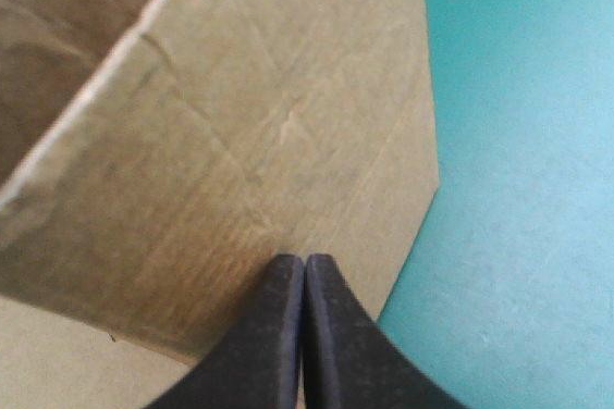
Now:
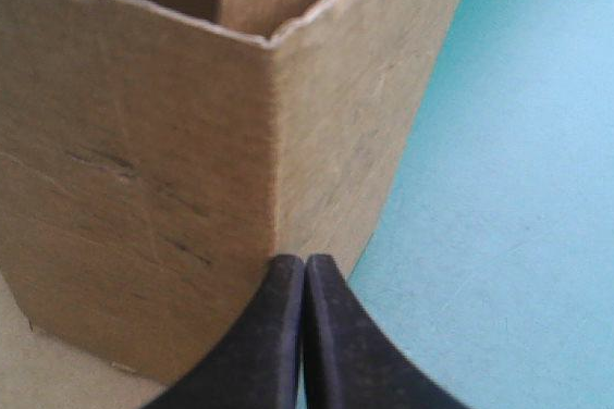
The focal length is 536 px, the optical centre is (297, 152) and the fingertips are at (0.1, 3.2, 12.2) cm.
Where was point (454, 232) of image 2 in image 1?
[543, 184]
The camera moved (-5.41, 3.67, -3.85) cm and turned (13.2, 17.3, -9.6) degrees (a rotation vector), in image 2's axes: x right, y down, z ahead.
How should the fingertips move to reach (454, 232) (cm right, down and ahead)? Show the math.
In image 1: (543, 184)
Lens distortion: small
Without the rotation = (543, 184) rotated by (-13.2, -17.3, 9.6) degrees = (355, 331)
Disparity in x = 355 - 454 = -99 px
Pixels from centre = 355 - 297 = 58 px
Depth = (focal length × move right - pixels from centre × move ahead) / disparity = (536 × (-5.41) - 58 × (-3.85)) / (-99) = (-2899.76 - (-223.3)) / (-99) = -2676.46 / (-99) = 27.0 cm
Right of the camera = (x - centre x) × depth / focal length = (454 - 297) × 27.0 / 536 = 7.9 cm
Down from the camera = (y - centre y) × depth / focal length = (232 - 152) × 27.0 / 536 = 4.0 cm
From the fingertips = (right, down, depth) - fingertips = (7.9, 4.0, 27.0) - (0.1, 3.2, 12.2) = (7.8, 0.8, 14.8) cm
Between the fingers? no
